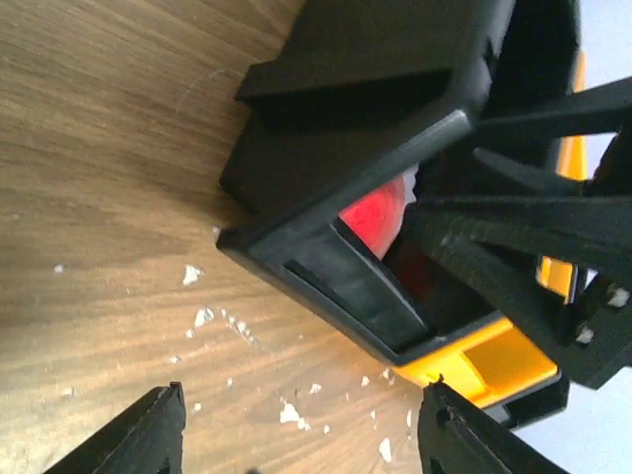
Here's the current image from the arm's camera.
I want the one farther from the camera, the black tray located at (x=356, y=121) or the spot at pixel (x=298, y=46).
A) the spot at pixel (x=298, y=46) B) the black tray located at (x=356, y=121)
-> A
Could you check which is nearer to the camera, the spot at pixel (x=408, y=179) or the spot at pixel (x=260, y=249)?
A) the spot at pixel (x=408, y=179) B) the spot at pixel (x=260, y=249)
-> B
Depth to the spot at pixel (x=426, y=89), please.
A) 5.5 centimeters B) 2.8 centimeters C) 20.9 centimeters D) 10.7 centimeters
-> D
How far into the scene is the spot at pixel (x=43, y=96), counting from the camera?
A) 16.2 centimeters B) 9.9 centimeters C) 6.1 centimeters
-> B
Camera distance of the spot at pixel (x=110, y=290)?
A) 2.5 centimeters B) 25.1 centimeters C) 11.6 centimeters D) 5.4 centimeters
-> C
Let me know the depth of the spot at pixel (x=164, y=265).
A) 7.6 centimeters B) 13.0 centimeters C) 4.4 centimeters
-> B
